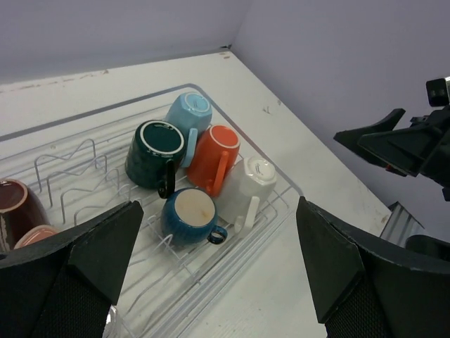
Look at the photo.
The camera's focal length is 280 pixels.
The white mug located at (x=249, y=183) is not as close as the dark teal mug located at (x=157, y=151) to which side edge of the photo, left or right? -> left
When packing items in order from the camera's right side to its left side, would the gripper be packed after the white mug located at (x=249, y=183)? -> yes
